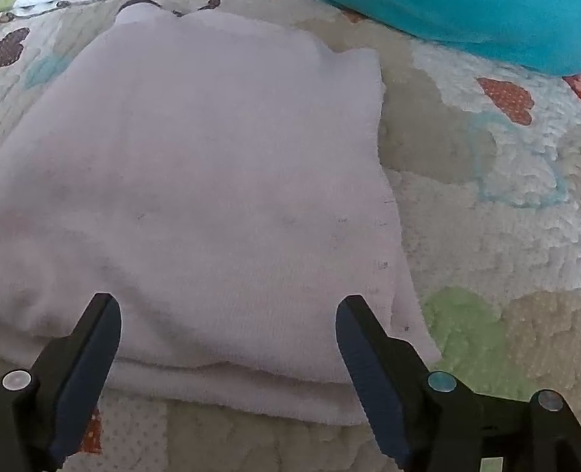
As far as I can tell, the spot at x=109, y=249 is 0.150 meters from the camera.
Along the camera's viewing axis, the spot at x=452, y=57 is 0.320 meters out.
The camera's distance to the spot at x=338, y=18 is greater than its distance to the spot at x=115, y=60 by 0.130 meters.
The distance from the camera to the spot at x=124, y=177 is 0.164 meters.
The distance between the lens and the spot at x=155, y=143 is 0.176 meters.
The spot at x=237, y=91 has a depth from the camera of 0.208 meters.
